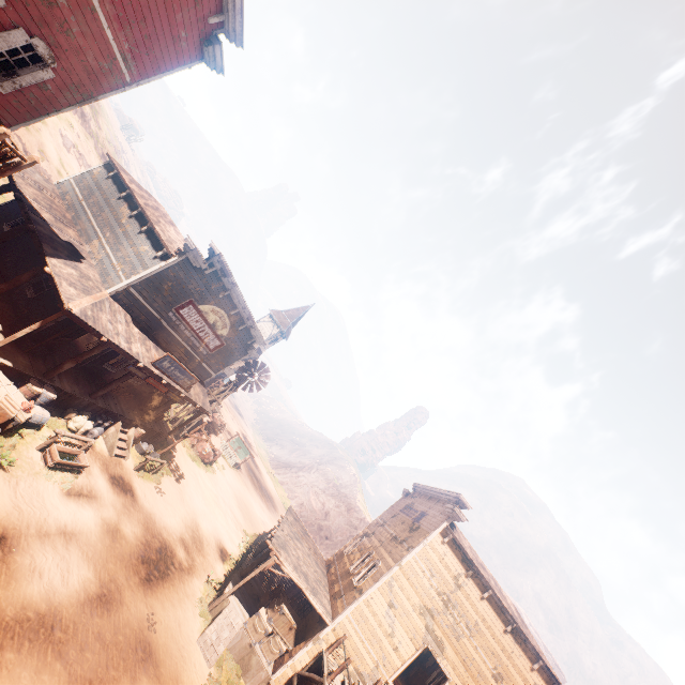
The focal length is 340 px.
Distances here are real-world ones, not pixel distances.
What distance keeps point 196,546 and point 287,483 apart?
45274mm

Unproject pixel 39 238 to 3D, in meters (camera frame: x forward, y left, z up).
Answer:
(11.93, 10.57, 3.63)

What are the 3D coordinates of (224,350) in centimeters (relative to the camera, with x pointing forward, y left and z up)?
(2130, 735, -50)

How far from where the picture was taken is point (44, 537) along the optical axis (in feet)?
32.2

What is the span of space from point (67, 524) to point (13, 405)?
163 inches

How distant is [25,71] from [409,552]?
22.3 meters

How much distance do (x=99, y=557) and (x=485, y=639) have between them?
1673cm

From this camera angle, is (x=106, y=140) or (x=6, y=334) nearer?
(x=6, y=334)

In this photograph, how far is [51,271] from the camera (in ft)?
36.9

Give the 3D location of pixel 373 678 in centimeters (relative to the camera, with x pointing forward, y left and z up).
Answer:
(1507, -134, -1476)

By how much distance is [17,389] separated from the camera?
11.5 metres

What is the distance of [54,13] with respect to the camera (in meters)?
8.15

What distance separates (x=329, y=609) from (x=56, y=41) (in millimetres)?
23071

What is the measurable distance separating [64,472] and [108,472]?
9.22 feet

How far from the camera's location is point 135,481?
16312 millimetres

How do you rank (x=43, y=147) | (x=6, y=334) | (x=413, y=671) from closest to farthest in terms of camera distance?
(x=6, y=334) < (x=413, y=671) < (x=43, y=147)

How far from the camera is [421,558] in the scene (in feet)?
54.9

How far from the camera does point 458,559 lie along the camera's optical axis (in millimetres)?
16844

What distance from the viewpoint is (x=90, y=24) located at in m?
8.76

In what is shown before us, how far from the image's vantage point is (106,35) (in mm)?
9234

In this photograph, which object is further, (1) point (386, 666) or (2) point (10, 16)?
(1) point (386, 666)

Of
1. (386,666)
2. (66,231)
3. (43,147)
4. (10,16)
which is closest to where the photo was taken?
(10,16)

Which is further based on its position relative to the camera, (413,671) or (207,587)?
(413,671)
